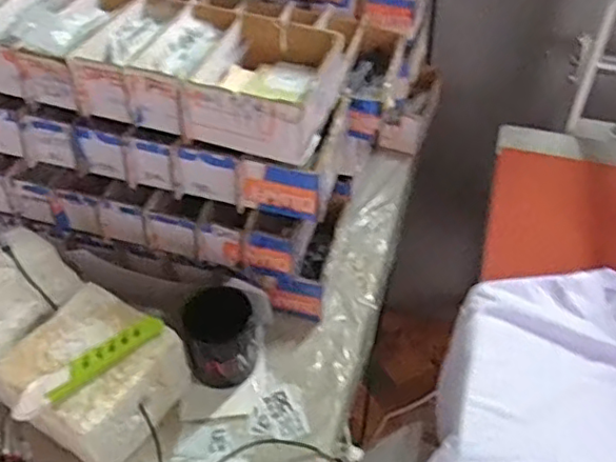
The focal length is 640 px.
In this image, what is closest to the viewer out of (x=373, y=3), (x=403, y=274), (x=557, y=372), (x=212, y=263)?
(x=557, y=372)

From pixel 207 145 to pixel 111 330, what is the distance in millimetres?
226

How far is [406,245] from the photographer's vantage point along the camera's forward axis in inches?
60.70

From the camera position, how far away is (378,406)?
5.066 feet

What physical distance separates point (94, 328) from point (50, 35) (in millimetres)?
327

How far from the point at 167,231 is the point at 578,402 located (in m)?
0.486

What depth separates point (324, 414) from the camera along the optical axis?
74.7 centimetres

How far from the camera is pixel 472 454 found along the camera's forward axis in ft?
1.907

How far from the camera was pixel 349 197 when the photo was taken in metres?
0.918

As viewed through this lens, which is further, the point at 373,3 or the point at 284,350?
the point at 373,3

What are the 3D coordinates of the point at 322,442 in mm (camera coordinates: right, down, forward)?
(17, 240, 724)

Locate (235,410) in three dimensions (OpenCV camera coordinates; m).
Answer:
(-0.085, 0.211, 0.753)

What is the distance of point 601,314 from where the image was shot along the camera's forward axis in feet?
2.193

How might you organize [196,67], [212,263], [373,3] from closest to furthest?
[196,67] → [212,263] → [373,3]

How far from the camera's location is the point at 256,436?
2.384ft

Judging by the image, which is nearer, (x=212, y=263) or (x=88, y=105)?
(x=88, y=105)

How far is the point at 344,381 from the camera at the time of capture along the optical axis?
777mm

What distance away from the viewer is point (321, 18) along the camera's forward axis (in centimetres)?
89.8

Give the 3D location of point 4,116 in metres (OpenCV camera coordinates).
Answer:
(-0.351, -0.133, 0.755)

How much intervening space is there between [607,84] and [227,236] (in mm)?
678

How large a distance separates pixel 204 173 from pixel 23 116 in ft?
0.729

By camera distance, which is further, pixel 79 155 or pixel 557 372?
pixel 79 155

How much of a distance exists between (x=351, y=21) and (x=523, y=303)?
46.6 centimetres
